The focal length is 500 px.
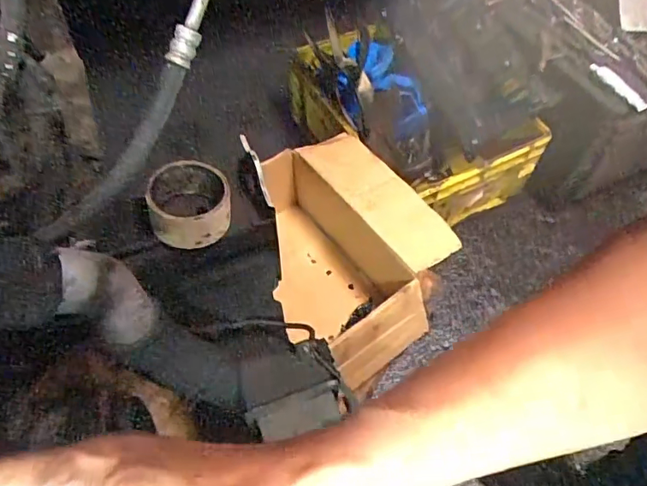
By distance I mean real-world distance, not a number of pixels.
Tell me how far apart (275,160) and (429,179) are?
0.467m

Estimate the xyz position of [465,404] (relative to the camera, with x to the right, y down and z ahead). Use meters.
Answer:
(0.066, 0.075, 0.234)

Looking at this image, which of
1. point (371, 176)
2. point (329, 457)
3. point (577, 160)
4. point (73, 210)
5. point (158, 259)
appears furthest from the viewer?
point (577, 160)

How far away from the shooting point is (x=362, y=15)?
1252 mm

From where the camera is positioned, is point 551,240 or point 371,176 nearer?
point 371,176

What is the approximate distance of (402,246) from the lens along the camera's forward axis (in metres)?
0.967

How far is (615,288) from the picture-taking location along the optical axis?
0.806 feet

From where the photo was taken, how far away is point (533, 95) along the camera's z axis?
112.3cm

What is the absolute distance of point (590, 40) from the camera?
1157 millimetres

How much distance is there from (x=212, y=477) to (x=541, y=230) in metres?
1.226

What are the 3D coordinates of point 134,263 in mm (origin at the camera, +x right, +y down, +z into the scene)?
(-217, 24, 579)

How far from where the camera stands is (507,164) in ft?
3.753

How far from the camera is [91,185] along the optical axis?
51.9cm

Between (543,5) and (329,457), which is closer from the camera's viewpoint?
(329,457)

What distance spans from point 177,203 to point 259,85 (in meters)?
0.694

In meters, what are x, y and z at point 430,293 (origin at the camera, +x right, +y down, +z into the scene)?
(0.245, 0.115, 1.160)

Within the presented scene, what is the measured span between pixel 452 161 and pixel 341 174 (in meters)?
0.420

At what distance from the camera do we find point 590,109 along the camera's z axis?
1.138 meters

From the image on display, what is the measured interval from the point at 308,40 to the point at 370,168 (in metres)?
0.367

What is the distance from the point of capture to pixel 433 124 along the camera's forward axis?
1269 millimetres

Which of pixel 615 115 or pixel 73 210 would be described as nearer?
pixel 73 210

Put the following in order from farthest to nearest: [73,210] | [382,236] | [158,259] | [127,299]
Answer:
1. [382,236]
2. [158,259]
3. [73,210]
4. [127,299]

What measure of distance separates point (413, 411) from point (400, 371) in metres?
0.858
